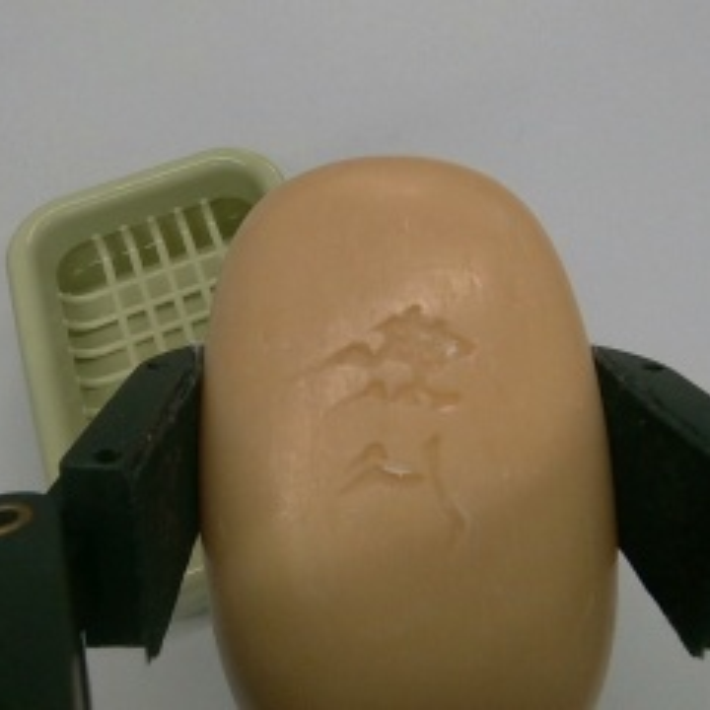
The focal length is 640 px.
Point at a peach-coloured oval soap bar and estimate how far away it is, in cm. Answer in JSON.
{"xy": [409, 528], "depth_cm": 7.2}
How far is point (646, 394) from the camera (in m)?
0.08
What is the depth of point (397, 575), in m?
0.07
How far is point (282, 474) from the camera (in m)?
0.07
